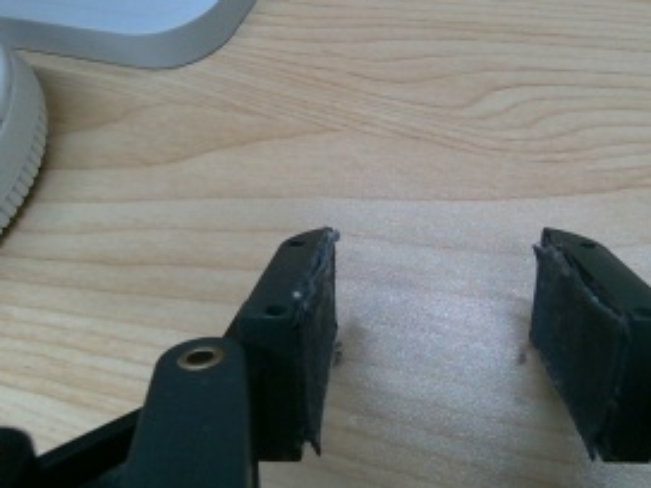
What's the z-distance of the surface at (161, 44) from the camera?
16.2 cm
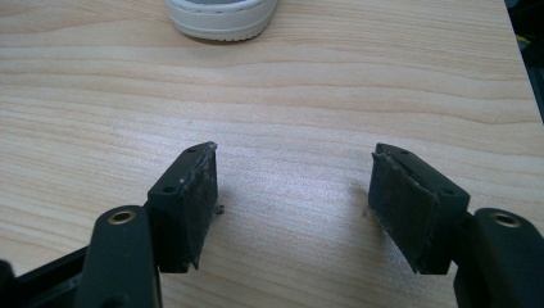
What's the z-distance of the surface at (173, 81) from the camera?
13.6 cm
